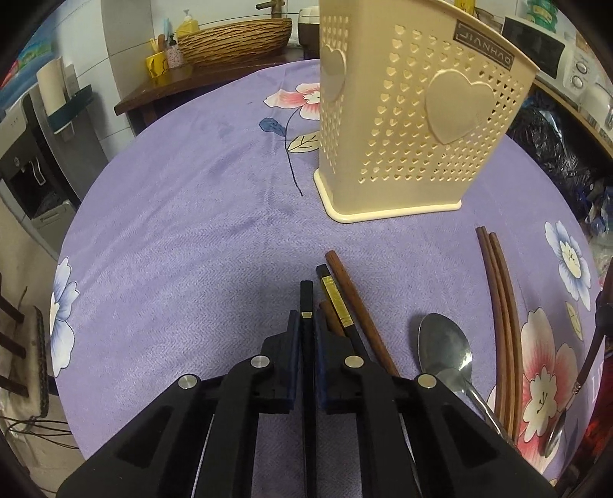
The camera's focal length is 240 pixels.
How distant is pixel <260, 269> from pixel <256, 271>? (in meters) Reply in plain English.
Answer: About 0.003 metres, straight-line.
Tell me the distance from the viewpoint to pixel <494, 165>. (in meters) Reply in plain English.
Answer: Approximately 0.235 metres.
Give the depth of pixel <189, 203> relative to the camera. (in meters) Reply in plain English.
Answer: Estimated at 0.171 metres.
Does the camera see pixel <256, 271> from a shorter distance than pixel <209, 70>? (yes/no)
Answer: Yes
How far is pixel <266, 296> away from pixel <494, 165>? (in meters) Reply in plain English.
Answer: It's about 0.340 metres.
